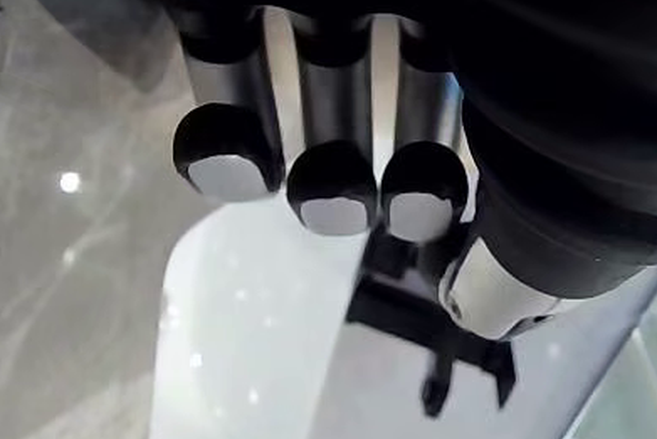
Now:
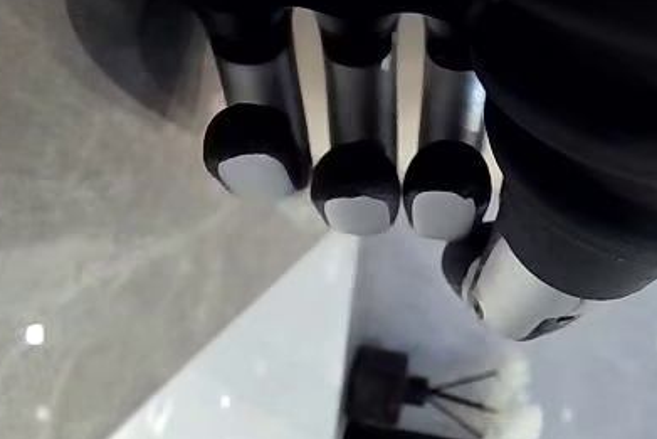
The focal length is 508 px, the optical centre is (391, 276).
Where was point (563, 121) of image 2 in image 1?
on the gripper
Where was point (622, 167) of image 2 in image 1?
on the gripper
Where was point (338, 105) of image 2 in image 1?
on the gripper
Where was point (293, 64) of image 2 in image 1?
on the gripper
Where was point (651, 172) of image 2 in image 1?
on the gripper
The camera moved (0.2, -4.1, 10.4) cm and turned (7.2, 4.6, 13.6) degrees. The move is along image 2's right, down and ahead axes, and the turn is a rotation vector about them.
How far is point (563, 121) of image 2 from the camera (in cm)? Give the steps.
Same point in image 1: it moves with the camera, so can't triangulate
Depth ≈ 6.1 cm
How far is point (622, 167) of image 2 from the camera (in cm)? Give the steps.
Same point in image 1: it moves with the camera, so can't triangulate
Depth ≈ 6.0 cm
